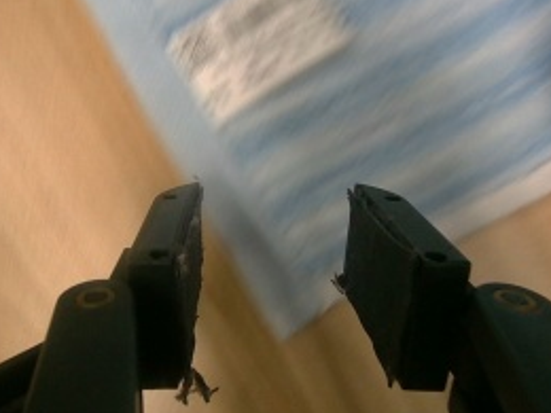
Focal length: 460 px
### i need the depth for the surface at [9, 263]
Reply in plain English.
The surface at [9, 263] sits 11.5 cm from the camera.

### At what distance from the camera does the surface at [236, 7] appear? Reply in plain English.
The surface at [236, 7] is at a depth of 12.3 cm.

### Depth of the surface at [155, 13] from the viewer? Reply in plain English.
From the viewpoint of this photo, the surface at [155, 13] is 12.1 cm away.

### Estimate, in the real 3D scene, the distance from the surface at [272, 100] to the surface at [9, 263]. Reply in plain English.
The distance of the surface at [272, 100] from the surface at [9, 263] is about 8.2 cm.

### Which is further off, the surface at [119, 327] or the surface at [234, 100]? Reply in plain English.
Between the surface at [234, 100] and the surface at [119, 327], the one that lies farther from the camera is the surface at [234, 100].

